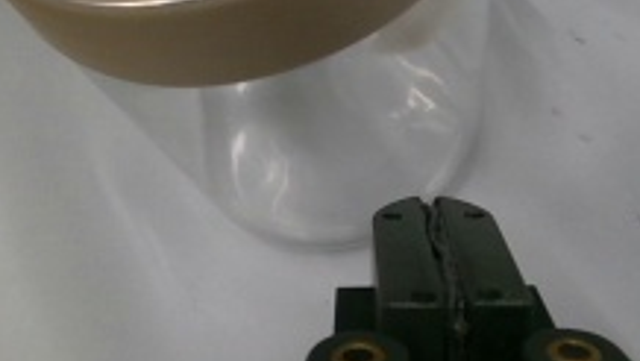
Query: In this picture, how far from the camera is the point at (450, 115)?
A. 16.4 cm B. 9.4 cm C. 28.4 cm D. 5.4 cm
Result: A
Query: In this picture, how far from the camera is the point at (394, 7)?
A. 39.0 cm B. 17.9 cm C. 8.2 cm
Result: C
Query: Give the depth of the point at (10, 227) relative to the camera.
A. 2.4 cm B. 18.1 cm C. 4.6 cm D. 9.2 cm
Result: B
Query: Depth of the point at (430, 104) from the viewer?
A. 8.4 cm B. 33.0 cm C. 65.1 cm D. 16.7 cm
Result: D
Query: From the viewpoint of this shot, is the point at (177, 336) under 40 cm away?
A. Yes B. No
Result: A
